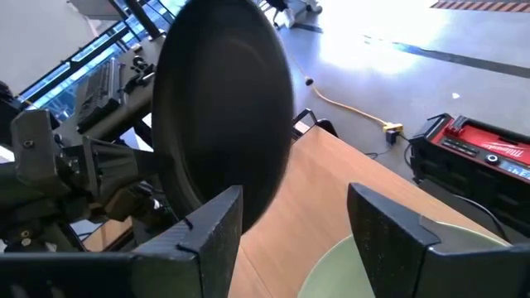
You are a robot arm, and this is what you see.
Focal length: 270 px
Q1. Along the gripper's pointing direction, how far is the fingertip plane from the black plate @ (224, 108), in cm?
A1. 13.7

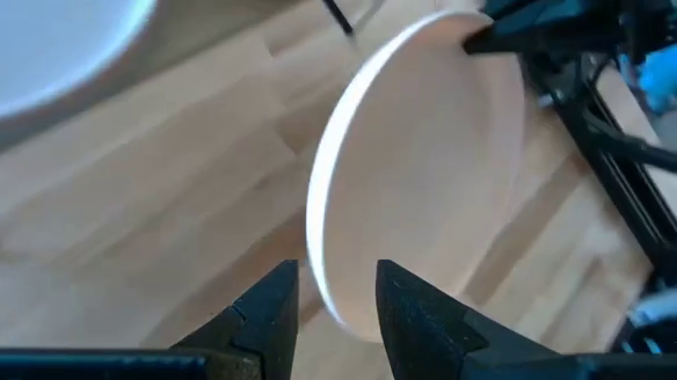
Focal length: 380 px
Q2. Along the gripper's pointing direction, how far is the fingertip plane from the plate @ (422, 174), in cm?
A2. 12.2

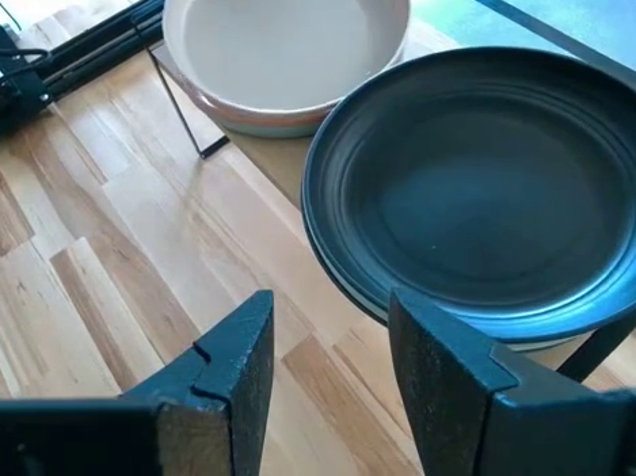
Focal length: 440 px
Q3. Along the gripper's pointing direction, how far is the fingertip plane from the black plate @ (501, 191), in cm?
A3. 15.0

